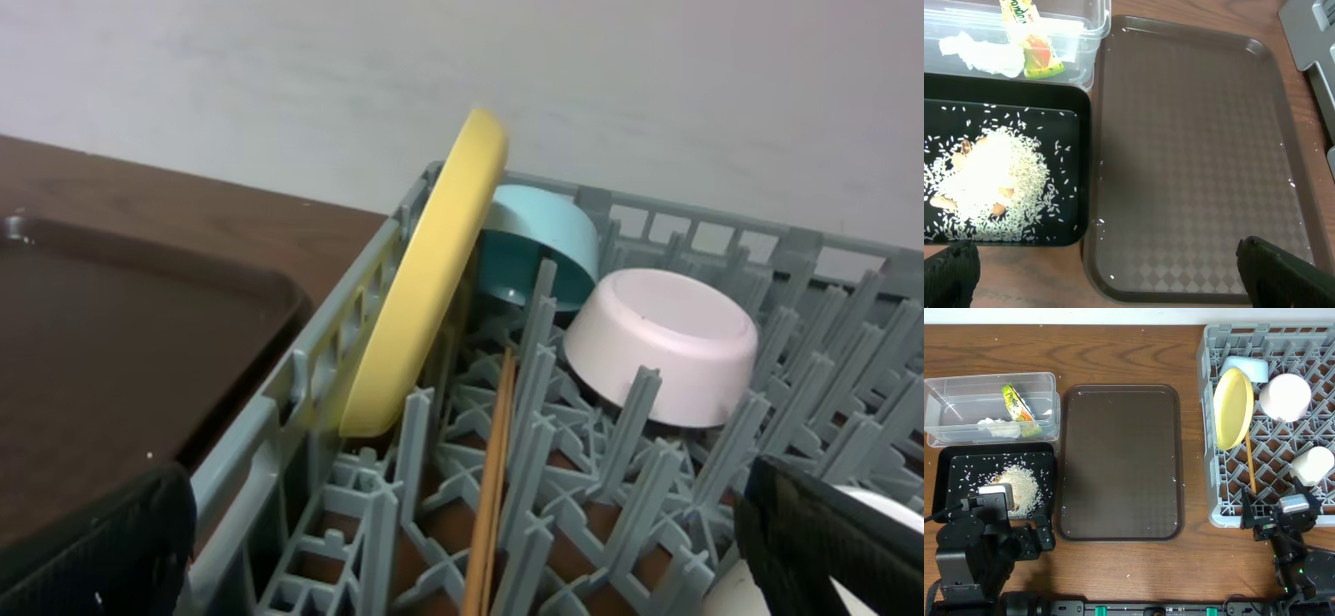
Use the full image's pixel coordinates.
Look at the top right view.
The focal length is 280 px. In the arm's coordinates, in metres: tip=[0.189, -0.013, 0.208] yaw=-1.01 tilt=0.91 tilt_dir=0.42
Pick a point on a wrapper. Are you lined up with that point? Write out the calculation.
Wrapper: at (1032, 38)
Spot straight below the gripper: (1066, 274)
Gap right in the picture ≈ -0.061 m
Gap up in the picture ≈ 0.240 m
Picture right, in the arm's axes = (cos(yaw), sin(yaw)) = (cos(-1.01), sin(-1.01)) = (0.532, -0.847)
Picture up, in the arm's axes = (-sin(yaw), cos(yaw)) = (0.847, 0.532)
Move = gap right * picture right + gap up * picture up = -0.061 * (0.532, -0.847) + 0.240 * (0.847, 0.532) = (0.171, 0.179) m
Target = tip + move = (0.189, -0.013) + (0.171, 0.179) = (0.360, 0.166) m
Distance to move = sqrt(0.171^2 + 0.179^2) = 0.248 m
Lined up (within 0.02 m)? 0.248 >= 0.02, so no
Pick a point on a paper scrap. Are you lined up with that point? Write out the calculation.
Paper scrap: at (981, 52)
Spot straight below the gripper: (1066, 274)
Gap right in the picture ≈ -0.122 m
Gap up in the picture ≈ 0.241 m
Picture right, in the arm's axes = (cos(yaw), sin(yaw)) = (cos(-1.01), sin(-1.01)) = (0.532, -0.847)
Picture up, in the arm's axes = (-sin(yaw), cos(yaw)) = (0.847, 0.532)
Move = gap right * picture right + gap up * picture up = -0.122 * (0.532, -0.847) + 0.241 * (0.847, 0.532) = (0.139, 0.232) m
Target = tip + move = (0.189, -0.013) + (0.139, 0.232) = (0.328, 0.219) m
Distance to move = sqrt(0.139^2 + 0.232^2) = 0.270 m
Lined up (within 0.02 m)? 0.270 >= 0.02, so no
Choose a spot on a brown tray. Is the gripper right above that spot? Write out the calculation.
Brown tray: at (1199, 146)
Spot straight below the gripper: (1066, 274)
Gap right in the picture ≈ 0.167 m
Gap up in the picture ≈ 0.162 m
Picture right, in the arm's axes = (cos(yaw), sin(yaw)) = (cos(-1.01), sin(-1.01)) = (0.532, -0.847)
Picture up, in the arm's axes = (-sin(yaw), cos(yaw)) = (0.847, 0.532)
Move = gap right * picture right + gap up * picture up = 0.167 * (0.532, -0.847) + 0.162 * (0.847, 0.532) = (0.226, -0.055) m
Target = tip + move = (0.189, -0.013) + (0.226, -0.055) = (0.415, -0.068) m
Distance to move = sqrt(0.226^2 + (-0.055)^2) = 0.233 m
Lined up (within 0.02 m)? 0.233 >= 0.02, so no
